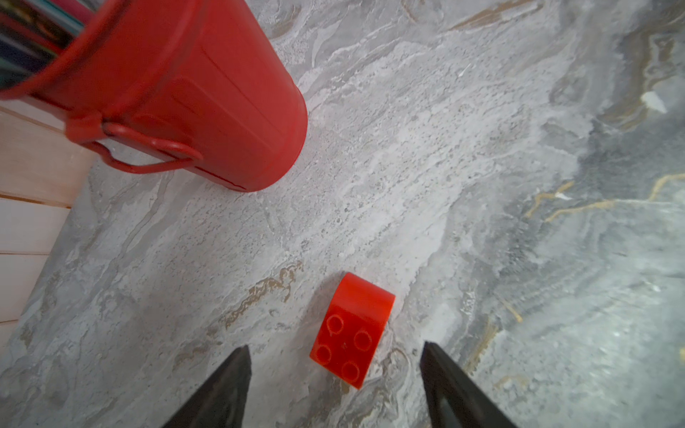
<question>Still short of the small red lego brick after the jaws advance 6 cm straight ahead? (yes/no)</question>
<answer>no</answer>
<question>What's the left-right separation from the fingertips to the small red lego brick? (Unit: centimeters) Tell me briefly.</question>
<answer>About 0.8 cm right, I think.</answer>
